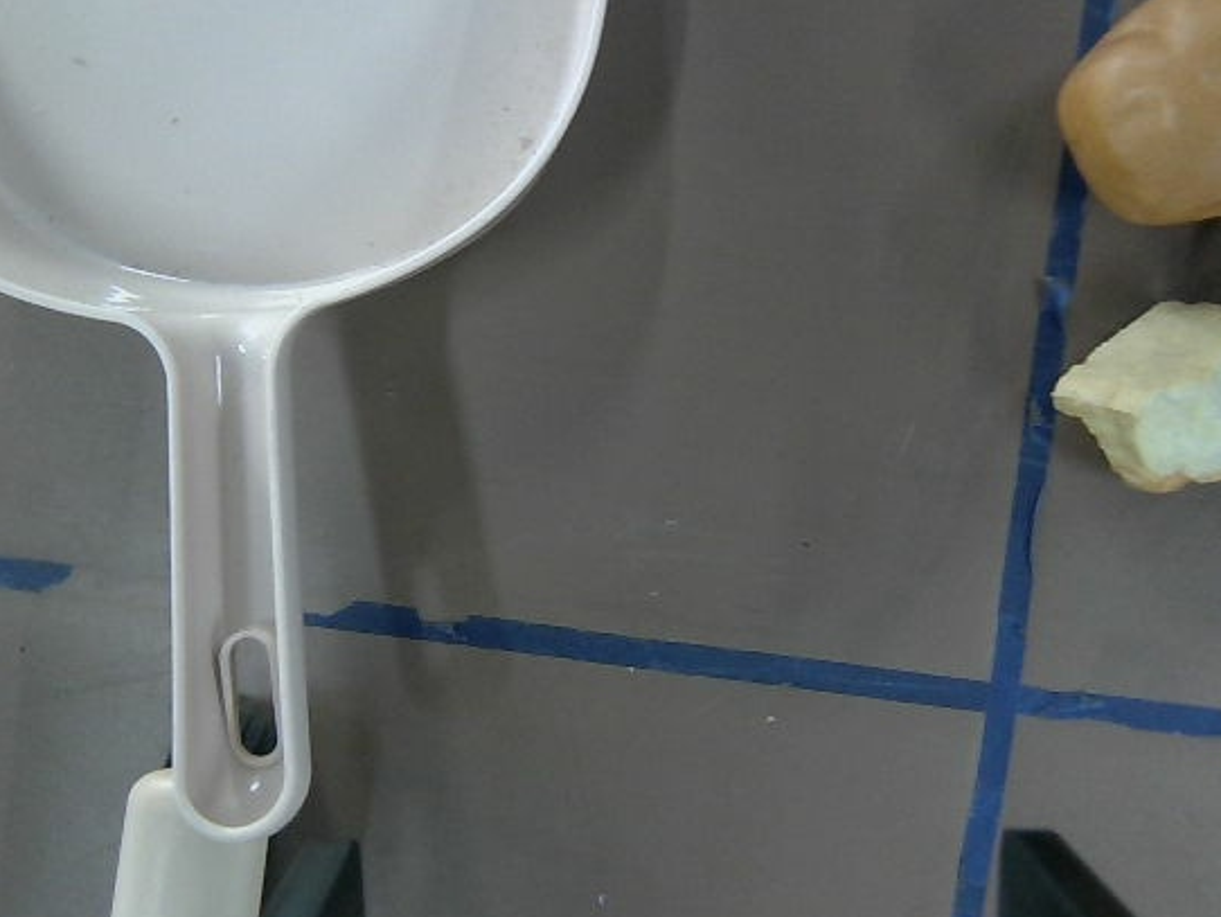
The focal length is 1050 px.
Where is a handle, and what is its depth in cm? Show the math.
Location: (237, 622)
Endpoints: (216, 316), (236, 838)
Span in pixels = √((236 - 216)² + (838 - 316)²) = 522 px
Real span ≈ 12.9 cm
Distance from the camera = focal length · real span / span in pixels = 1050 · 12.9 / 522 = 25.9 cm
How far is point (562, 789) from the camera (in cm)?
34.1
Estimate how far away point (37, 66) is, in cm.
32.2
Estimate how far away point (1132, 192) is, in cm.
29.8
